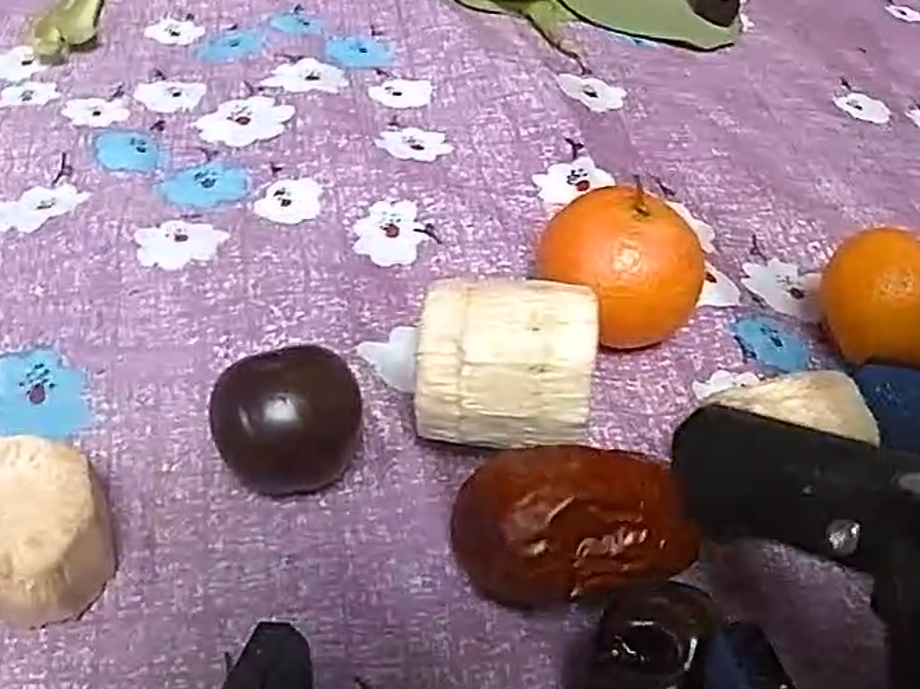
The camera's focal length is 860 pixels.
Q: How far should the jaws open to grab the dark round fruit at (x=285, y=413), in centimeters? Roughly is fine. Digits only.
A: 3
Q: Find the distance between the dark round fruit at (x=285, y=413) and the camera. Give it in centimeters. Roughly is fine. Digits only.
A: 14
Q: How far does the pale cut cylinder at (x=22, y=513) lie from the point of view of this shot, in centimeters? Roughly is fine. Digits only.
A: 13
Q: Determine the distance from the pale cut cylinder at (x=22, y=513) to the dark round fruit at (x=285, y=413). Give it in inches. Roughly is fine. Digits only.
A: 2
